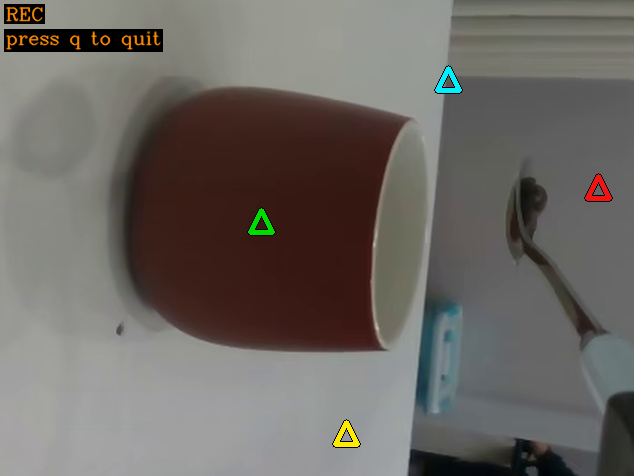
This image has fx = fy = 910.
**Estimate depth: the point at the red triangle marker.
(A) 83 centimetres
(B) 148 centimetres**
(B)

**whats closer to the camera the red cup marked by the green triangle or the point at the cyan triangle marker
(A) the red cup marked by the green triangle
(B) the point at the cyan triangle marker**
(A)

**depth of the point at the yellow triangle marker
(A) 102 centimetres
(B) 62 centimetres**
(B)

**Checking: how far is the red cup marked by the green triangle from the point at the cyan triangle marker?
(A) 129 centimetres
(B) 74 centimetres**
(A)

